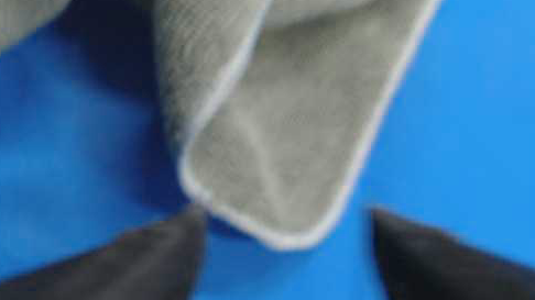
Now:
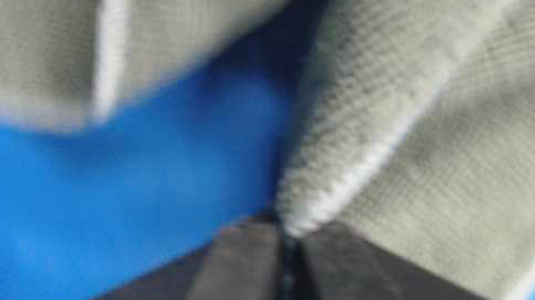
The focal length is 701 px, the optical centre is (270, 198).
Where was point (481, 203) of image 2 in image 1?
[220, 197]
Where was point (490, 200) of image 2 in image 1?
[226, 194]
